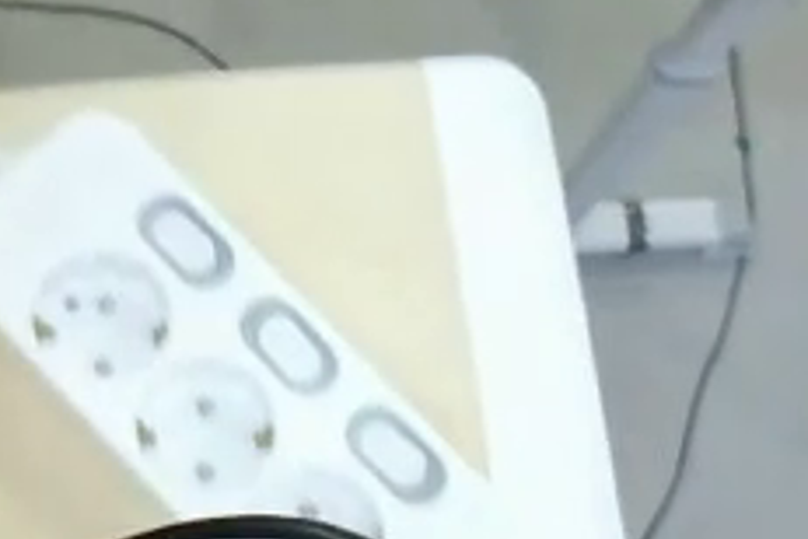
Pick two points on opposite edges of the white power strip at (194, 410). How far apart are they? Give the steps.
True span: about 6.9 cm
Edge pixels: (132, 472), (306, 299)
Span in the image = sqrt((306 - 132)^2 + (472 - 299)^2) = 245 px
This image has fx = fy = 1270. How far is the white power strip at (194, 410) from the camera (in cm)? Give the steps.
Distance = focal length * true span / span in the image = 1270 * 6.9 / 245 = 35.8 cm
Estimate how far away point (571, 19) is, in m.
1.536
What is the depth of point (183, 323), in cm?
34.8
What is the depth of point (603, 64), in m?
1.531
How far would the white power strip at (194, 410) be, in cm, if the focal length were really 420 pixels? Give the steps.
Distance = focal length * true span / span in the image = 420 * 6.9 / 245 = 11.8 cm
